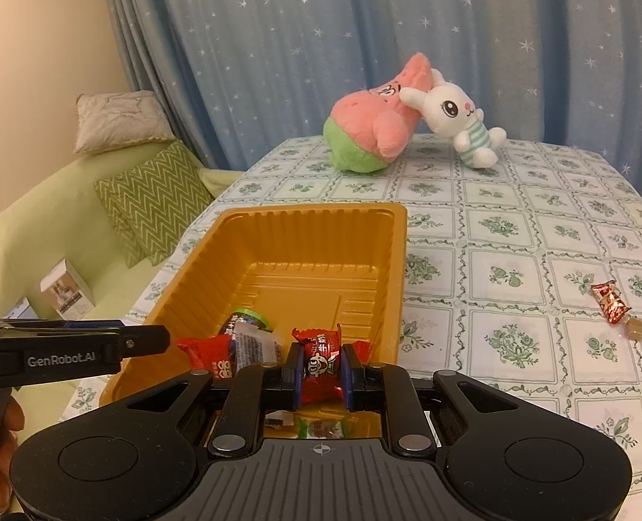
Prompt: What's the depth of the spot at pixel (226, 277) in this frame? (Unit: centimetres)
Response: 34.5 centimetres

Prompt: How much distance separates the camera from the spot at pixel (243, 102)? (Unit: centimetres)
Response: 107.3 centimetres

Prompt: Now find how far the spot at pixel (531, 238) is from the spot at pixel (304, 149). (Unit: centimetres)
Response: 51.4 centimetres

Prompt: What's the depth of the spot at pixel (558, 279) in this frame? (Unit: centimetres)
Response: 27.3 centimetres

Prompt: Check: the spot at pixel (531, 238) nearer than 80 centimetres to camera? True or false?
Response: true

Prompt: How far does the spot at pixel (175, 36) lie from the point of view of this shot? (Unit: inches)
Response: 38.6 inches

